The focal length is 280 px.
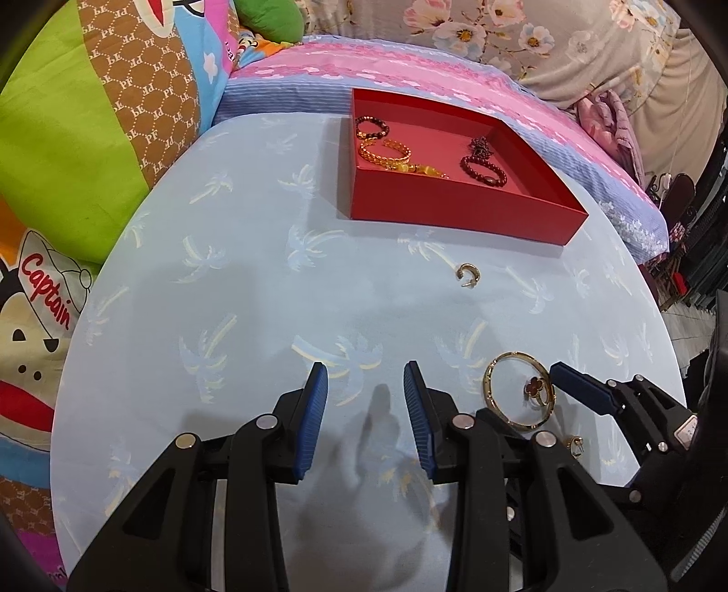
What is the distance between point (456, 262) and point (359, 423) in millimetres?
141

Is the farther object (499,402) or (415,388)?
(499,402)

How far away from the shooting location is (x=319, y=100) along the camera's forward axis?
1.221ft

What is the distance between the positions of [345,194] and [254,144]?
0.489ft

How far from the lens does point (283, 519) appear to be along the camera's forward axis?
4.03 inches

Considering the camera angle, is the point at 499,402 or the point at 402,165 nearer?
the point at 499,402

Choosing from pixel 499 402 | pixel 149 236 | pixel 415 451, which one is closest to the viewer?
pixel 415 451

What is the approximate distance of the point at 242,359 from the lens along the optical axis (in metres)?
0.147

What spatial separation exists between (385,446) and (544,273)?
207 millimetres

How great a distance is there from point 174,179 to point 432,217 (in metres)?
0.265

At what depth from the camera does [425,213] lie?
217 mm

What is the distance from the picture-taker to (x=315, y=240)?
204 millimetres

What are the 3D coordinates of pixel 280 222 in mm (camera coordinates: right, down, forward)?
(-67, -58, 210)

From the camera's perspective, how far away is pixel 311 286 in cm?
18.1

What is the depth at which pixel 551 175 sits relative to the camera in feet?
0.855

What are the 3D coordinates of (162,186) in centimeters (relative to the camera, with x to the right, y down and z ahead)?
(-21.4, -11.6, 22.3)

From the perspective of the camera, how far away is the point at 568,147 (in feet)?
1.432
